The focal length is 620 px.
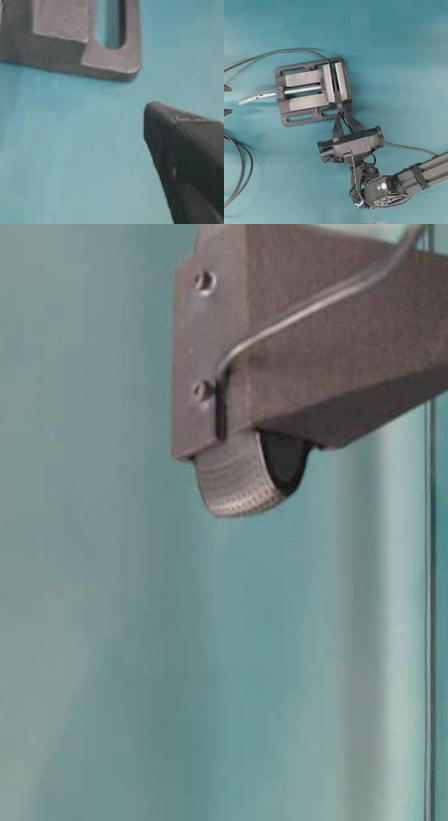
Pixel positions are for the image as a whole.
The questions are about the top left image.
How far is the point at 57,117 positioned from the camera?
11.52 inches

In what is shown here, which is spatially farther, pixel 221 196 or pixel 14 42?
pixel 14 42

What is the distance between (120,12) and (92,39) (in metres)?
0.037

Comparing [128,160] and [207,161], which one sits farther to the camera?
[128,160]

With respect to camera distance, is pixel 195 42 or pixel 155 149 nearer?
pixel 155 149

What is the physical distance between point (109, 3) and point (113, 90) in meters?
0.059

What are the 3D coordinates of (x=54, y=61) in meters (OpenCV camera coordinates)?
(-0.028, -0.025, 0.297)

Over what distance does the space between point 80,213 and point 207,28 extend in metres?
0.141

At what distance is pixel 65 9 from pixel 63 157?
70 mm

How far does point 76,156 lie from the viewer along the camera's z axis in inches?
11.25

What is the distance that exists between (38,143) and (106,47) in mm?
73

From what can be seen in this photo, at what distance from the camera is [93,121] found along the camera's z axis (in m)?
0.298

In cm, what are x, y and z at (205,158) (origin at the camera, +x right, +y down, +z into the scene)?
(1.8, 0.9, 12.6)

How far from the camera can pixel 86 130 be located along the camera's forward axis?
11.59 inches

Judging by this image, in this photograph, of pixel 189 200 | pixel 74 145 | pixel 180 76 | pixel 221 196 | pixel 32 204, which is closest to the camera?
pixel 221 196

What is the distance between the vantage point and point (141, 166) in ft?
0.967

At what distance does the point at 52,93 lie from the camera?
0.298m

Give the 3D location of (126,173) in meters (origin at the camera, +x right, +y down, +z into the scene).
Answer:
(0.007, 0.028, 0.290)

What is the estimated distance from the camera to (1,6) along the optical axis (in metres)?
0.262

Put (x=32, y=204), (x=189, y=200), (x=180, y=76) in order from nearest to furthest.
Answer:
1. (x=189, y=200)
2. (x=32, y=204)
3. (x=180, y=76)

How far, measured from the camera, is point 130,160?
11.57 inches

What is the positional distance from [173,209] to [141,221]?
135mm

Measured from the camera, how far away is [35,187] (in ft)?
0.891
